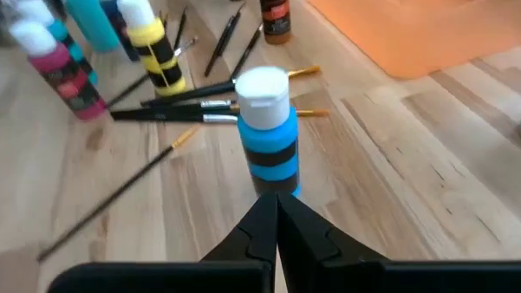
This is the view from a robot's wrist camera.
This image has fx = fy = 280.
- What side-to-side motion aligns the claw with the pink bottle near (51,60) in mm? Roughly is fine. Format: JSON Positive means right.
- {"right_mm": -195}
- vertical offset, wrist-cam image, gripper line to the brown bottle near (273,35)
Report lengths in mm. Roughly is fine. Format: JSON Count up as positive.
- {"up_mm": 69}
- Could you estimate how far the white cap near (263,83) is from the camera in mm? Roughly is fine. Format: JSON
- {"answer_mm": 136}
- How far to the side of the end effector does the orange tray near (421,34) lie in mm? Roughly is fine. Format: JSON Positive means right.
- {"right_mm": 124}
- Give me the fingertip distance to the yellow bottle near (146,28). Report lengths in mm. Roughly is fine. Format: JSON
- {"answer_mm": 223}
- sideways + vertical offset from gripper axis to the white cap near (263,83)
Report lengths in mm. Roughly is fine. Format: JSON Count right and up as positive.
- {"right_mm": -6, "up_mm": 39}
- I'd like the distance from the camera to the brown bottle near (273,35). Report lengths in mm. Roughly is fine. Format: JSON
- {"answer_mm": 335}
